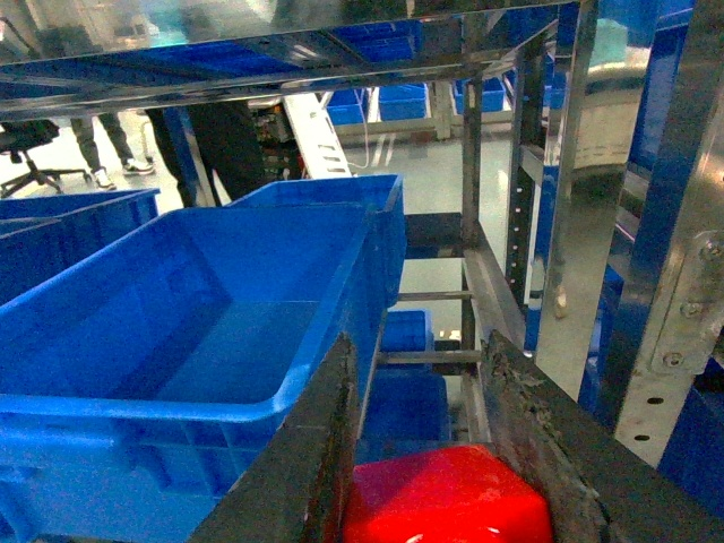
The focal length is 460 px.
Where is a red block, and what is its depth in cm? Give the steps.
Location: (447, 499)
Edge pixels: (351, 493), (539, 493)
Span in pixels = 539 - 351 = 188 px
Physical span ~ 3.1 cm
Distance = focal length * physical span / span in pixels = 460 * 3.1 / 188 = 7.6 cm
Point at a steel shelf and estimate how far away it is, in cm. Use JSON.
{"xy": [566, 226], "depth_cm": 28.0}
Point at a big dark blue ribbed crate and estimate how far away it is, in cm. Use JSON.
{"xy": [170, 328], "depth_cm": 68.5}
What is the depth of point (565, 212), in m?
0.274
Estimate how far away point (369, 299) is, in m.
0.581
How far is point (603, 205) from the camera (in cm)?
26.9
